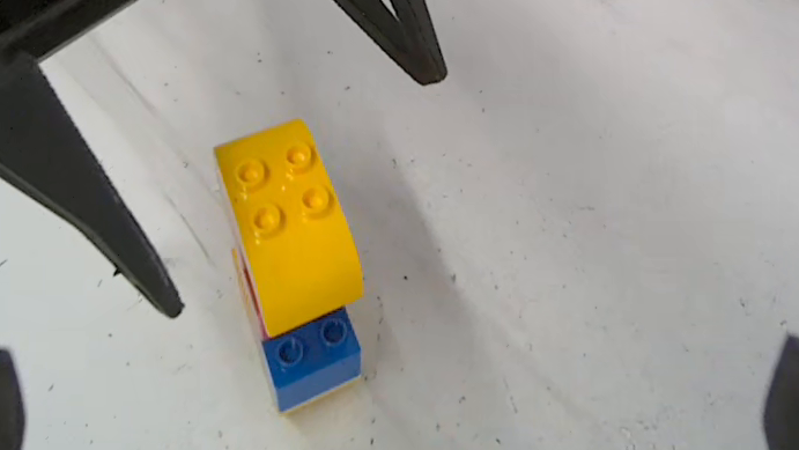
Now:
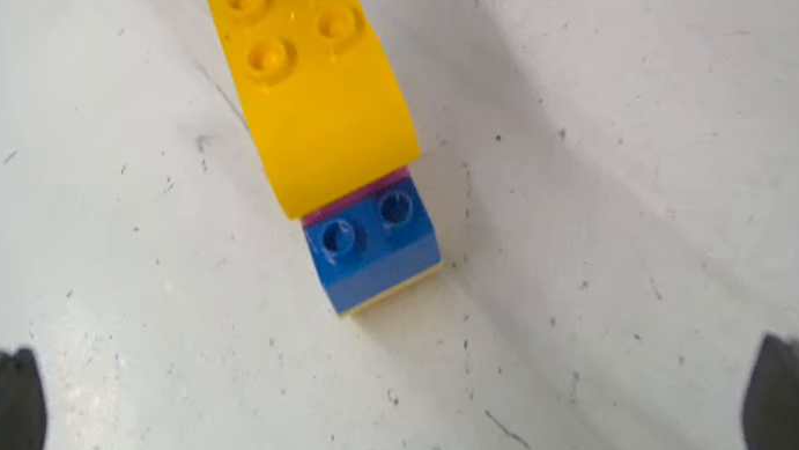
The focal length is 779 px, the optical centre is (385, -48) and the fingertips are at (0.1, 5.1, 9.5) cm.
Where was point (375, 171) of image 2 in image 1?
[329, 307]
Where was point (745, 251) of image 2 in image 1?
[578, 378]
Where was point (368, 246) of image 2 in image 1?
[310, 360]
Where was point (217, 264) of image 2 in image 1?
[178, 368]
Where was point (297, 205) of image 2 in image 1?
[272, 329]
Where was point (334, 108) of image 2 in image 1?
[308, 260]
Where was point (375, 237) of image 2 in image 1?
[316, 353]
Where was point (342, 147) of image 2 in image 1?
[310, 289]
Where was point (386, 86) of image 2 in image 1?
[347, 247]
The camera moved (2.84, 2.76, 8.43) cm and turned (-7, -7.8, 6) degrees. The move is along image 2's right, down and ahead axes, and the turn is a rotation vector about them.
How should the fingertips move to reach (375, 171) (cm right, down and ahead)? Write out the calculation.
Match in image 1: (329, 307)
Lens distortion: small
With the camera's turn undone = (329, 307) rotated by (7, 7.8, -6) degrees = (466, 197)
Disparity in x = 466 − 375 = 91 px
Pixels from centre = 466 − 385 = 81 px
Depth = (focal length × move right − pixels from centre × move ahead) ÷ disparity = (779 × 2.84 − 81 × 8.43) ÷ 91 = (2212.36 − 682.83) ÷ 91 = 1529.53 ÷ 91 = 16.8 cm
Right of the camera ≈ -0.2 cm
Down from the camera ≈ 4.4 cm
Offset = (right, down, depth) − fingertips = (-0.2, 4.4, 16.8) − (0.1, 5.1, 9.5) = (-0.3, -0.7, 7.3) cm
Between the fingers? no
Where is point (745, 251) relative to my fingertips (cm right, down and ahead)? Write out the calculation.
Match in image 1: (578, 378)
Lens distortion: small, but non-square pixels can throw off triangulation
Estimated depth ≈ 22.3 cm
Right of the camera ≈ 10.3 cm
Down from the camera ≈ 8.0 cm
Offset = (right, down, depth) − fingertips = (10.3, 8.0, 22.3) − (0.1, 5.1, 9.5) = (10.2, 2.9, 12.8) cm
Between the fingers? no
